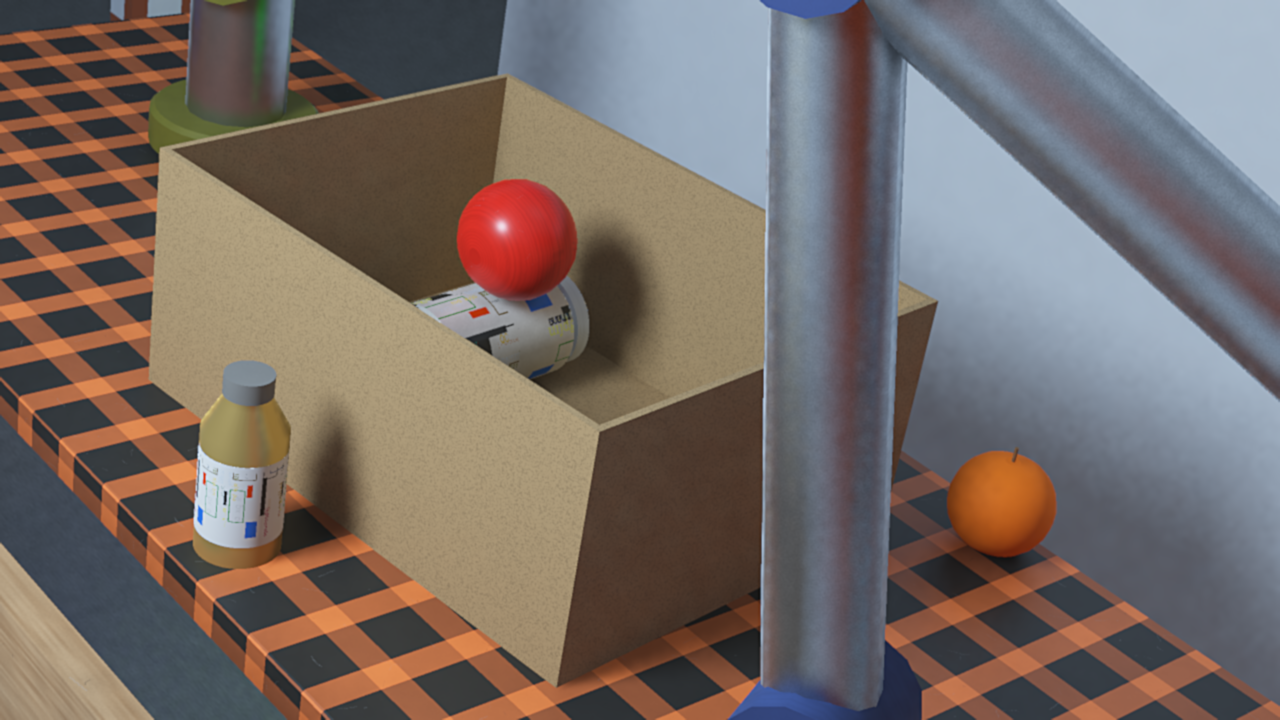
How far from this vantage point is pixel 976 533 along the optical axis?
136.3 cm

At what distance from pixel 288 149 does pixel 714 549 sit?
1.340ft

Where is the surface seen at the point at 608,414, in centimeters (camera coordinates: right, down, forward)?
(-2.2, 3.8, 146.9)

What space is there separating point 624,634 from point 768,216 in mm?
387

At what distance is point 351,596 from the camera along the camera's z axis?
1243 millimetres

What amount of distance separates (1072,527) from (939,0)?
106.3cm

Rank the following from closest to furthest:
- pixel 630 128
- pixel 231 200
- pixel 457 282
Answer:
pixel 231 200 → pixel 457 282 → pixel 630 128

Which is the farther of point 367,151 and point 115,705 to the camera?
point 367,151

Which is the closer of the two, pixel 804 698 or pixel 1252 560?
pixel 804 698

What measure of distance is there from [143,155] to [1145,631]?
889 mm

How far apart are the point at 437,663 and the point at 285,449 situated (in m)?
0.154

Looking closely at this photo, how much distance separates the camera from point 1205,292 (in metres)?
0.850

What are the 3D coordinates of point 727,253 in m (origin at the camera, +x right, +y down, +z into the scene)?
(0.059, -0.072, 1.429)

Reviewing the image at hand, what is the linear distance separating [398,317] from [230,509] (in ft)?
0.492

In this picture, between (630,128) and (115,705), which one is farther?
(630,128)

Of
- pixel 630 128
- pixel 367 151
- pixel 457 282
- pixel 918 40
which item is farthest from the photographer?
pixel 630 128

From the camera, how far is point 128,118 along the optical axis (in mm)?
1786

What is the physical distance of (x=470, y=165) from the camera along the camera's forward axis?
5.090ft

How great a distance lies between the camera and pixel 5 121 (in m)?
1.743

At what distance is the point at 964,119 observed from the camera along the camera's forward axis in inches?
71.90

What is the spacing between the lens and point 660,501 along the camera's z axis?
1189 millimetres

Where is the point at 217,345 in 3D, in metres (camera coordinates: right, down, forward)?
(-0.270, -0.009, 1.352)

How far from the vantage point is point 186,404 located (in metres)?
1.396
